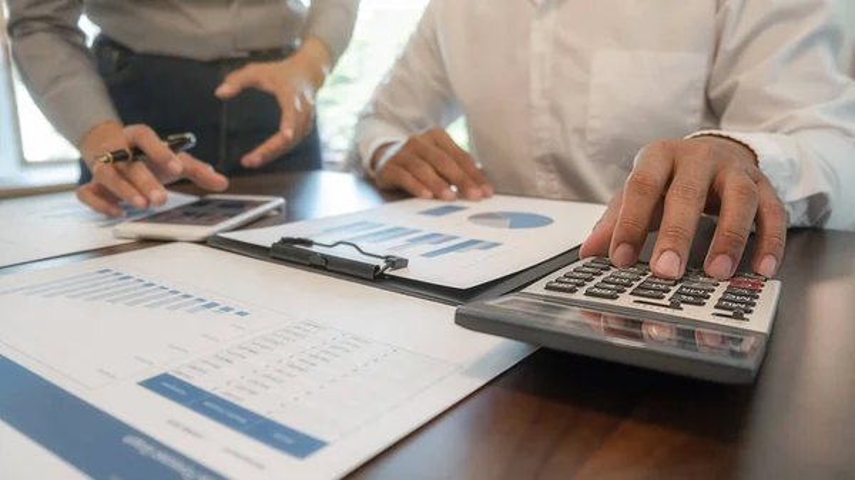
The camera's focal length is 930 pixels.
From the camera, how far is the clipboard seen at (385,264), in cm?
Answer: 58
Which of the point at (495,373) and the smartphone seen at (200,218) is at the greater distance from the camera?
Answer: smartphone seen at (200,218)
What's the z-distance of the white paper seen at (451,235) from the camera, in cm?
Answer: 67
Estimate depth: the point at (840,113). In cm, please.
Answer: 76
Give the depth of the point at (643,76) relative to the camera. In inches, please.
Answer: 35
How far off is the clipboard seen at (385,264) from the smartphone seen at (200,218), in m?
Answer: 0.22
